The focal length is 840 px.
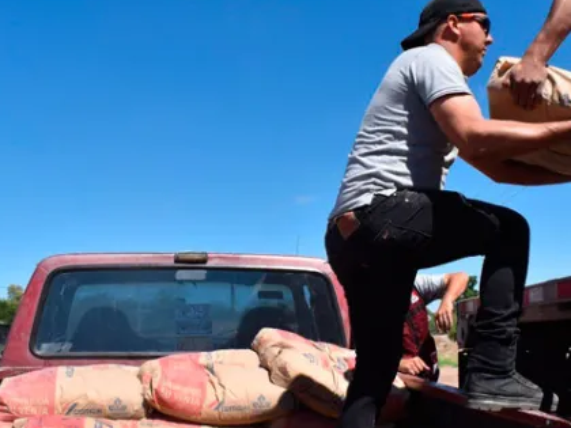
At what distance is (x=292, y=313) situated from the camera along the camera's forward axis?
437 cm

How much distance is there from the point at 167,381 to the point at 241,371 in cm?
32

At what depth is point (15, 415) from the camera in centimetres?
348

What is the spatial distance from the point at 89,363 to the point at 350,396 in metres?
1.61

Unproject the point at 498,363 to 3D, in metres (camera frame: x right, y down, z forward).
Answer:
(0.68, 0.48, 2.68)

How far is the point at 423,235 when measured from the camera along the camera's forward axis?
273 centimetres

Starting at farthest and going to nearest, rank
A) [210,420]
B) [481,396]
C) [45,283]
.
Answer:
[45,283] > [210,420] > [481,396]

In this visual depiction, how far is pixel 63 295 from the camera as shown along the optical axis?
4255 mm

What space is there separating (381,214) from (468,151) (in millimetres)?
348

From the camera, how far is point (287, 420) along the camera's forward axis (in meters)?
3.66

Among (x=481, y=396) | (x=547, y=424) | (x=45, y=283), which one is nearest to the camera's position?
(x=547, y=424)

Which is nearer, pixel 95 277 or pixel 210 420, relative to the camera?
pixel 210 420

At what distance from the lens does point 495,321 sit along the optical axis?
2.75 m

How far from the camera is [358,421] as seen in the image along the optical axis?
2.92 m

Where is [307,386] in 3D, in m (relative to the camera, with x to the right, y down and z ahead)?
(0.09, 0.72, 3.52)

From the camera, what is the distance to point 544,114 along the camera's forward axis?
8.91 feet

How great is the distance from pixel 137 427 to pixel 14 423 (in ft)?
1.62

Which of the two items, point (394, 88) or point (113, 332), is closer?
point (394, 88)

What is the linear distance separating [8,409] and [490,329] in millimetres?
1991

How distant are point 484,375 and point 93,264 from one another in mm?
2267

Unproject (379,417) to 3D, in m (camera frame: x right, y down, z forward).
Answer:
(0.40, 0.87, 3.55)

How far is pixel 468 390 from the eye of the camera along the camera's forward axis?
106 inches

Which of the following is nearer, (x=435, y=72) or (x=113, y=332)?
(x=435, y=72)
